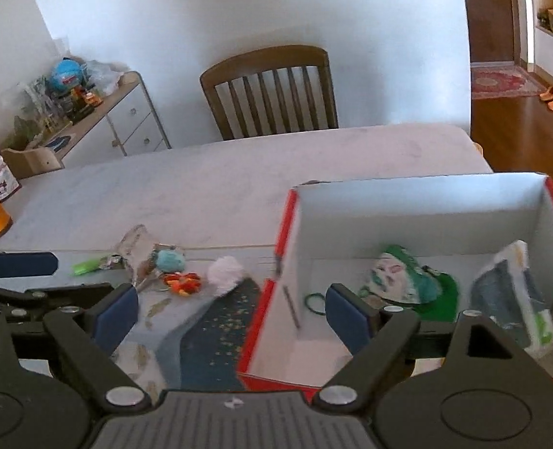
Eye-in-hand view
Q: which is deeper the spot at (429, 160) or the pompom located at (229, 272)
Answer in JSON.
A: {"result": "spot at (429, 160)"}
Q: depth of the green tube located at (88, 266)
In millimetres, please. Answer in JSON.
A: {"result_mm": 506}
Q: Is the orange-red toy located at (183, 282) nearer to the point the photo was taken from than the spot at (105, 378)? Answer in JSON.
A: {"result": false}
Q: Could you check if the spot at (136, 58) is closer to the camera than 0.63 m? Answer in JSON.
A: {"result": false}
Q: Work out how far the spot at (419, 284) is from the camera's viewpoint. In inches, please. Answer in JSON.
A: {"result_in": 13.3}
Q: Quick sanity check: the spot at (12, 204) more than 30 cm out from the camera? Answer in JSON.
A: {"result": true}
